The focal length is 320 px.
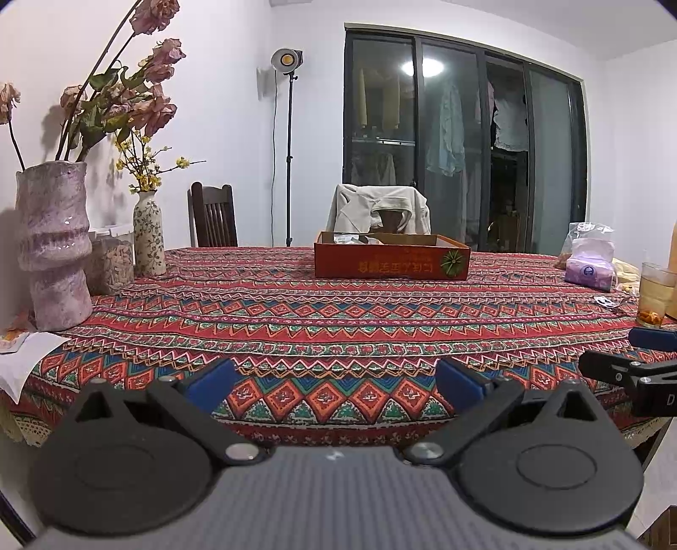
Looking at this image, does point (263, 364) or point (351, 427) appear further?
point (263, 364)

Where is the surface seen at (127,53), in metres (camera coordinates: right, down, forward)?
(-0.540, -0.591, 0.519)

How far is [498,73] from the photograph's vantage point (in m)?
2.155

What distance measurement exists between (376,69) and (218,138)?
1.573 metres

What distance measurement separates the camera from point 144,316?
39.8cm

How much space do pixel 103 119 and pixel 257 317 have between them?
395 millimetres

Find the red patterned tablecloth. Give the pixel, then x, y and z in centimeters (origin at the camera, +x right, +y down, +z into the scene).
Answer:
(338, 321), at (0.3, 5.1, 41.4)

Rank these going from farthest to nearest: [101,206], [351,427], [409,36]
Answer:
[409,36], [101,206], [351,427]

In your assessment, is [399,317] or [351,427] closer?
[351,427]

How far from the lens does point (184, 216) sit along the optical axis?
39.77 inches

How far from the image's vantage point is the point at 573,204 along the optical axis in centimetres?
223.5

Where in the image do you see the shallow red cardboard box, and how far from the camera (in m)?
(391, 257), 0.617 m

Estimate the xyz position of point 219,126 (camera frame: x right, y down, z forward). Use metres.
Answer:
(-0.529, -0.705, 1.243)

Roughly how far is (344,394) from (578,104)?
11.026 ft

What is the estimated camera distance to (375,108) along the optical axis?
7.172 feet

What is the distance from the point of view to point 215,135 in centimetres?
120.8

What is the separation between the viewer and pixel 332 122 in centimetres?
202.3

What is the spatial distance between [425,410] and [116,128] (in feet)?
1.706

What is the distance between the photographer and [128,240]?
0.537 meters
